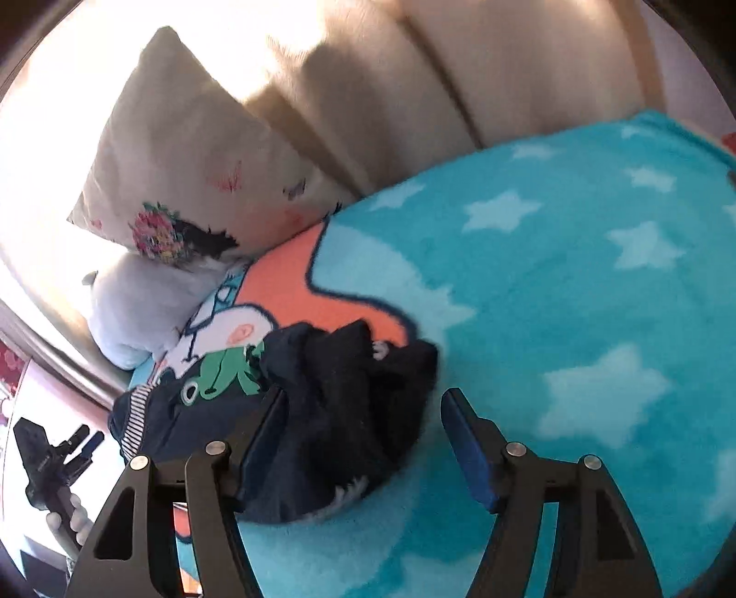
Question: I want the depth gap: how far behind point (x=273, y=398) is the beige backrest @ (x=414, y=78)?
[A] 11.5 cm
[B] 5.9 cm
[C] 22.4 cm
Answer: A

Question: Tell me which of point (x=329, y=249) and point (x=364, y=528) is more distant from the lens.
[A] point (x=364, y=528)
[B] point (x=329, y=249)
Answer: B

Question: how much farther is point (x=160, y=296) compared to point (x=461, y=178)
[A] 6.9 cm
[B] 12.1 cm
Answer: B

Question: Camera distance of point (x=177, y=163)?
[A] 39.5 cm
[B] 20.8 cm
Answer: B

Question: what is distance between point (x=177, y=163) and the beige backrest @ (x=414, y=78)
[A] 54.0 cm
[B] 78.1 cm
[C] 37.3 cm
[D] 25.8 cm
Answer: D

